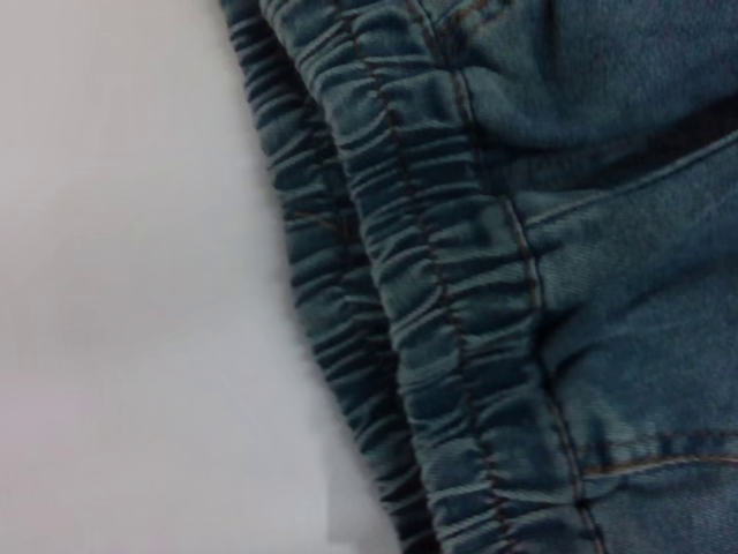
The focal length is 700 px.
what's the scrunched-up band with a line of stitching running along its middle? it's the elastic waistband of some jeans or similar denim bottoms.
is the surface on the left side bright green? no, it's whitish grey
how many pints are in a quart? two pints
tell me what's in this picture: a close-up of a blue denim garment with a gathered elastic waistband, lying on a plain pale surface.
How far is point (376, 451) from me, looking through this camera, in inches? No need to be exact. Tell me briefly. About 9 inches.
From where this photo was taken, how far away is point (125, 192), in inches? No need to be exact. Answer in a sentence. It's 9 inches away.
